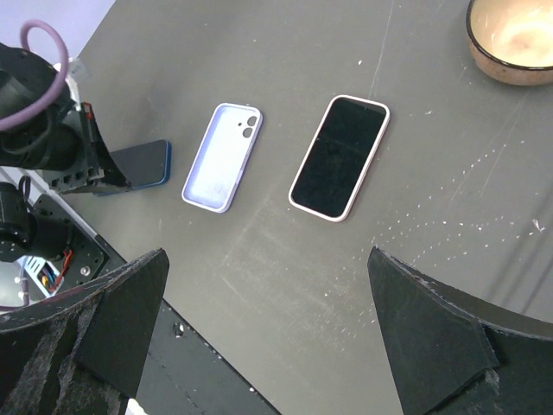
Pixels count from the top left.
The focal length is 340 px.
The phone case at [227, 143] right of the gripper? No.
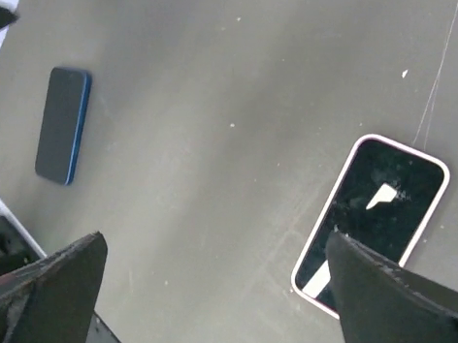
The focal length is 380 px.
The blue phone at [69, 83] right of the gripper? No.
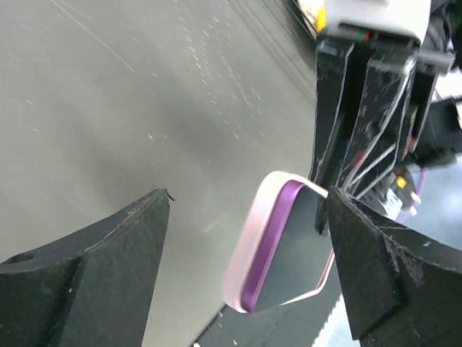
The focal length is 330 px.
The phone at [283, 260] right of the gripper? Yes.
